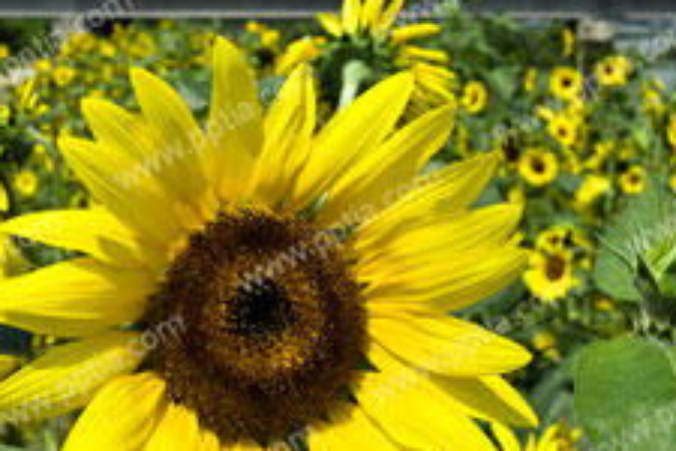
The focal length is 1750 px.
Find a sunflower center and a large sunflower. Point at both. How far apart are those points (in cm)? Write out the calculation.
Sunflower center: pixel (256, 326), depth ≈ 55.2 cm
Large sunflower: pixel (265, 341), depth ≈ 54.9 cm
Difference across the image ≈ 0.5 cm
Depth difference = 55.2 - 54.9 = 0.3 cm
Straight-line distance = √(difference across the image² + depth difference²) = √(0.5² + 0.3²) = 0.6 cm
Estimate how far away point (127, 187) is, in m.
0.52
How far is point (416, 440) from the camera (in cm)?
53.6
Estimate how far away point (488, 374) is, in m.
0.53
